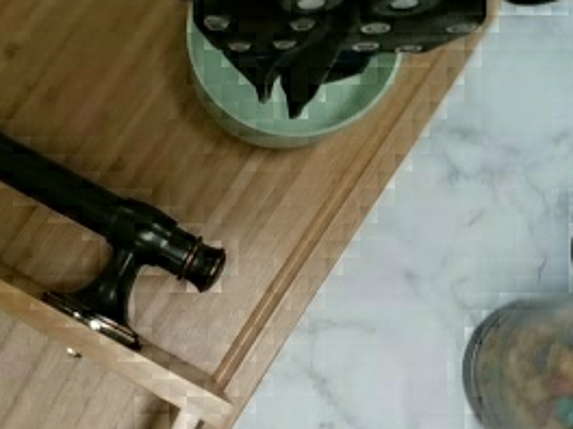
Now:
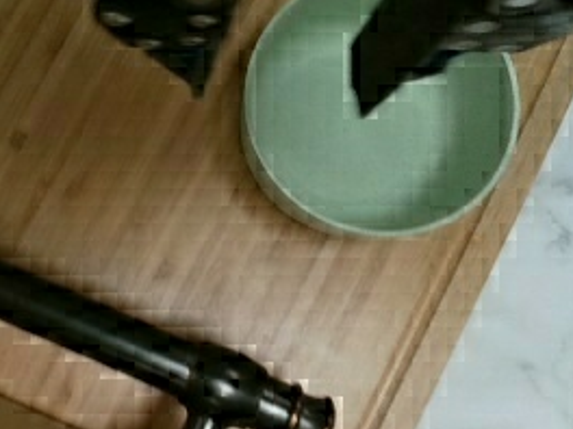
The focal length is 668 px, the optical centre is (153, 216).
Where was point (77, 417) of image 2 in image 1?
[34, 274]
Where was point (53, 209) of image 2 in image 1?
[33, 107]
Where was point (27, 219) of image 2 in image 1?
[11, 114]
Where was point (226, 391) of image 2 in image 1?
[147, 235]
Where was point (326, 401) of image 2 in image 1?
[220, 251]
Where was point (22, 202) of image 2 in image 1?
[9, 100]
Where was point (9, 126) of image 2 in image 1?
[5, 38]
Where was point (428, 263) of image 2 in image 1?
[333, 178]
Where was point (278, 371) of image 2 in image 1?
hidden
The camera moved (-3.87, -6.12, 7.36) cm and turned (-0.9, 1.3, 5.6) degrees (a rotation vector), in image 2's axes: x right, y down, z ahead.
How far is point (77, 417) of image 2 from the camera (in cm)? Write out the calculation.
Match in image 1: (34, 274)
Lens distortion: small
Without the rotation = (34, 274) rotated by (0.9, -1.3, -5.6) degrees = (24, 276)
Shift in y = 276 − 417 = -141 px
Pixels from centre = 276 − 216 = 60 px
Depth = (focal length × move down − pixels from centre × move ahead) / shift = (668 × (-6.12) − 60 × 7.36) / (-141) = (-4088.16 − 441.6) / (-141) = -4529.76 / (-141) = 32.1 cm
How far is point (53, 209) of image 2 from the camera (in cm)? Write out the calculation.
Match in image 1: (33, 107)
Lens distortion: small
Without the rotation = (33, 107) rotated by (0.9, -1.3, -5.6) degrees = (6, 109)
Shift in y = 109 − 209 = -100 px
Pixels from centre = 109 − 216 = -107 px
Depth = (focal length × move down − pixels from centre × move ahead) / shift = (668 × (-6.12) − (-107) × 7.36) / (-100) = (-4088.16 − (-787.52)) / (-100) = -3300.64 / (-100) = 33.0 cm
